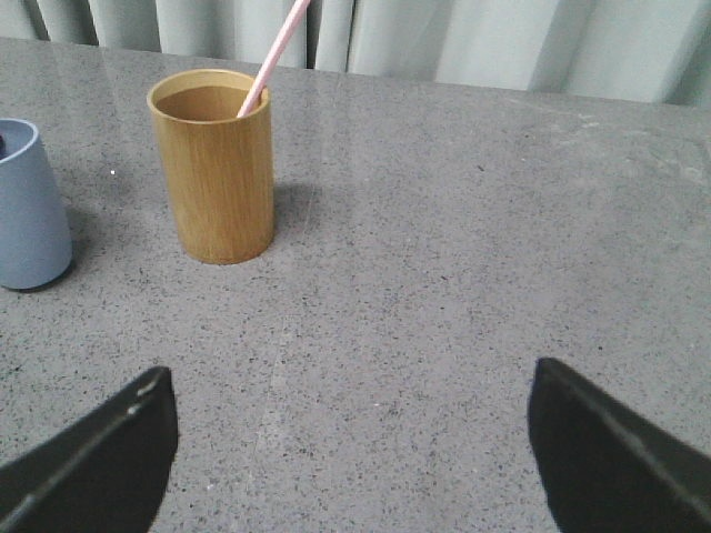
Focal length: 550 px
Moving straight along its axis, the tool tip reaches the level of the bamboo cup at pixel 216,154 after 267 millimetres.
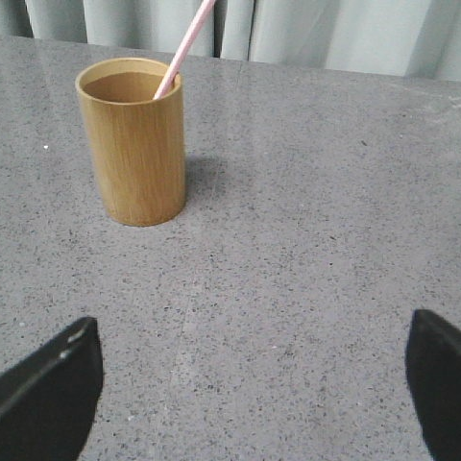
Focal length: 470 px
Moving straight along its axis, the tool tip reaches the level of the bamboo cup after 268 millimetres.
